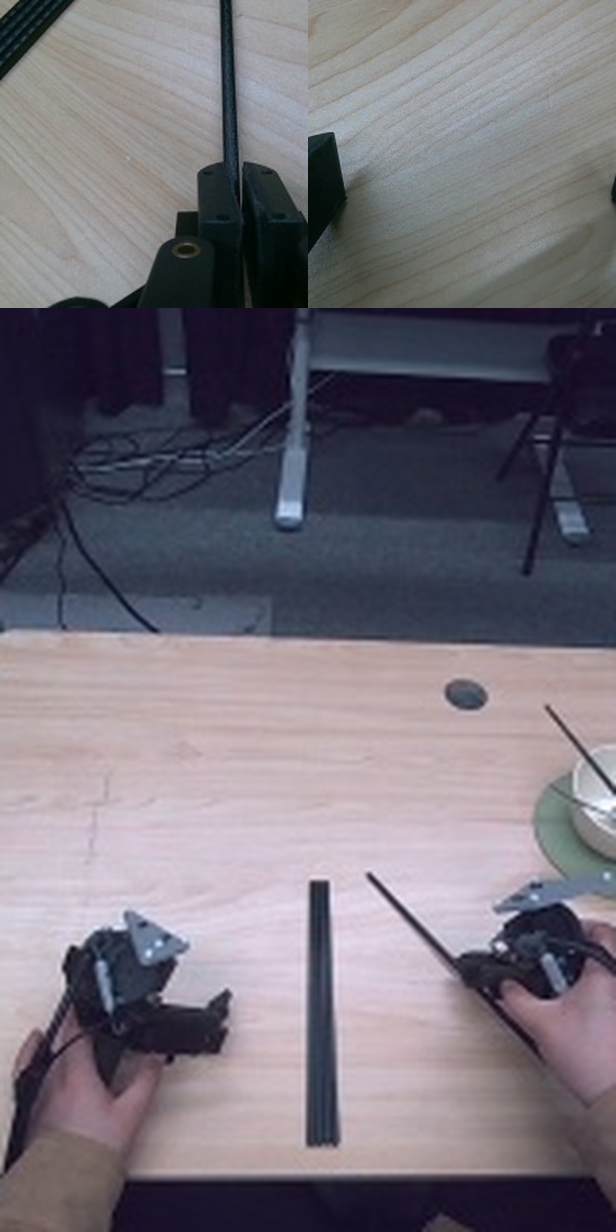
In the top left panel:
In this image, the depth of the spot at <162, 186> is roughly 125 mm.
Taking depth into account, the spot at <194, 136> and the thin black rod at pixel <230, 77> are 26 mm apart.
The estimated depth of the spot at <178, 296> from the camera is 55 mm.
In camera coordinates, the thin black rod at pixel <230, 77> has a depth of 130 mm.
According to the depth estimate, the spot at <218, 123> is 127 mm from the camera.
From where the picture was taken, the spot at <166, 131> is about 132 mm away.
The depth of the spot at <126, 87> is 144 mm.
